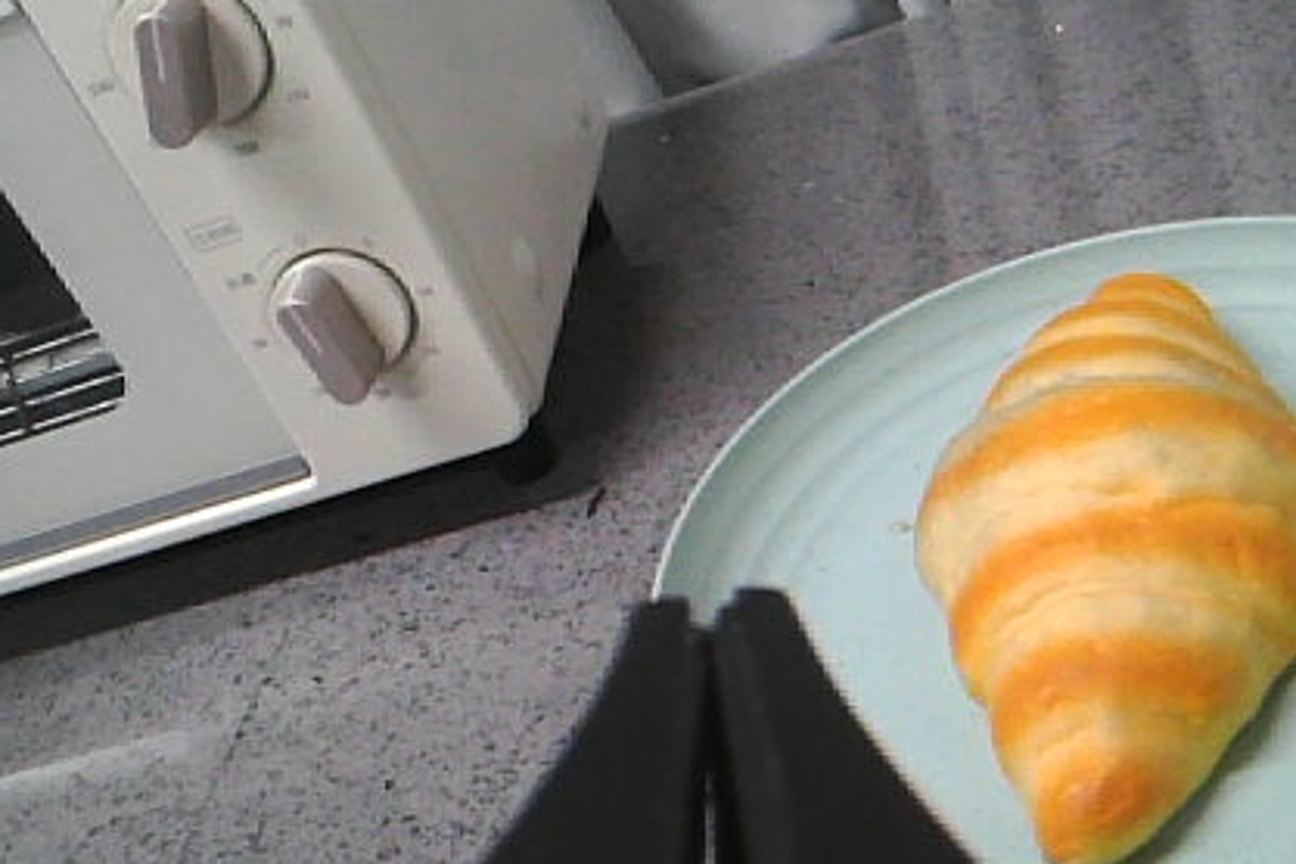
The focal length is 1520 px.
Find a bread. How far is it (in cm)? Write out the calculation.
Position in the image: (1139, 526)
Opposite edges: (980, 699), (1279, 400)
Size in pixels = sqrt((1279 - 980)^2 + (699 - 400)^2) = 423 px
Physical size: about 7.7 cm
Distance = focal length * physical size / size in pixels = 1520 * 7.7 / 423 = 27.7 cm
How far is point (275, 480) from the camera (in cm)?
41.8
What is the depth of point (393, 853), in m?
0.330
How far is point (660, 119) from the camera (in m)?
0.655
